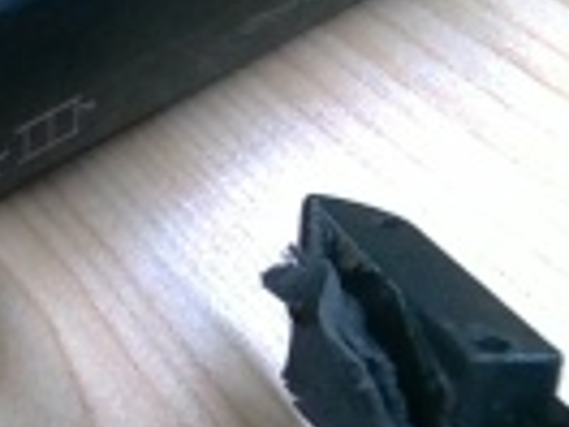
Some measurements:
Prompt: is pixel column 265, row 342 more distant from the lens than pixel column 10, row 6
Reply YES or NO.
Response: YES

Prompt: Distance of pixel column 424, row 84 from the lens? Say it as you would aloud.
Response: fourteen centimetres

Prompt: Could you check which is nearer to the camera, pixel column 558, row 239 or pixel column 463, row 364?
Response: pixel column 463, row 364

